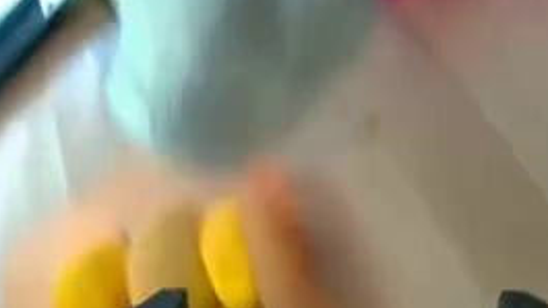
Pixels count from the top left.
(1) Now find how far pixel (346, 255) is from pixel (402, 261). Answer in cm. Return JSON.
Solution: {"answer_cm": 3.2}
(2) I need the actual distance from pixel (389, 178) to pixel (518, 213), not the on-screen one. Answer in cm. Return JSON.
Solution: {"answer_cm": 7.1}
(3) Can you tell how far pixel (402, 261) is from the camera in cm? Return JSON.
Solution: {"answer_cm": 32.1}
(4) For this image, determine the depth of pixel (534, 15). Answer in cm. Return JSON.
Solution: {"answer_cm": 32.9}
